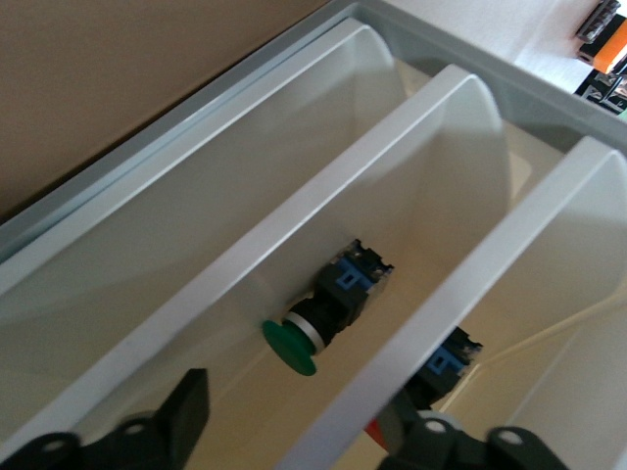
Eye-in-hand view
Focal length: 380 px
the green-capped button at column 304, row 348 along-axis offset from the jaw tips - 1.7 inches
